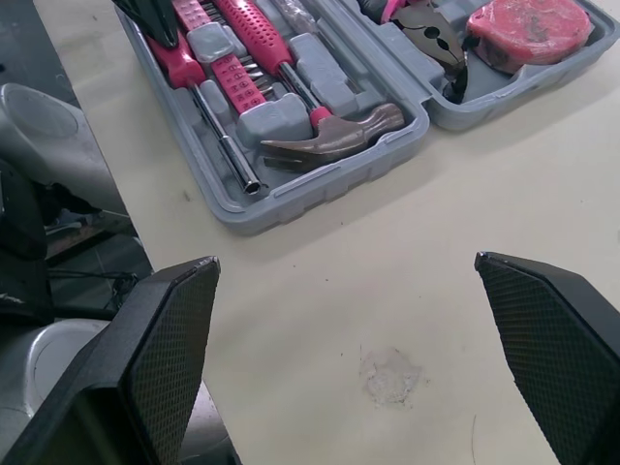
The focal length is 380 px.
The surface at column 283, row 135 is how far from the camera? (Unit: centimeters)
approx. 20.1 cm

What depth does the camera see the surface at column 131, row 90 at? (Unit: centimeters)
approx. 23.8 cm

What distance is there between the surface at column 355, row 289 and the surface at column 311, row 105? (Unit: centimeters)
approx. 10.4 cm

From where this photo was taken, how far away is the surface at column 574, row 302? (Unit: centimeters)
approx. 6.7 cm

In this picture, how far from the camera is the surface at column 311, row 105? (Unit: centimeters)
approx. 20.9 cm

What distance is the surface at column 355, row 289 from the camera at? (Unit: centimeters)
approx. 17.1 cm

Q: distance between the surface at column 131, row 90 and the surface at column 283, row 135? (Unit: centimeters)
approx. 11.2 cm

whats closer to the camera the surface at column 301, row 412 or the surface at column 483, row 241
the surface at column 301, row 412

